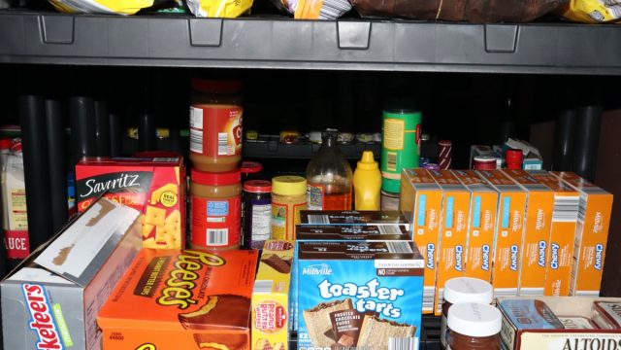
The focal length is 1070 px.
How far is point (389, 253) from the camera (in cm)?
135.8
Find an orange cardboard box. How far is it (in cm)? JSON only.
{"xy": [450, 230], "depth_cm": 143.9}
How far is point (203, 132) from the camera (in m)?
1.502
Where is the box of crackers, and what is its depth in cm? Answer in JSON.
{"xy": [140, 192], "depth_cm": 147.7}
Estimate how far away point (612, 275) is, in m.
1.578
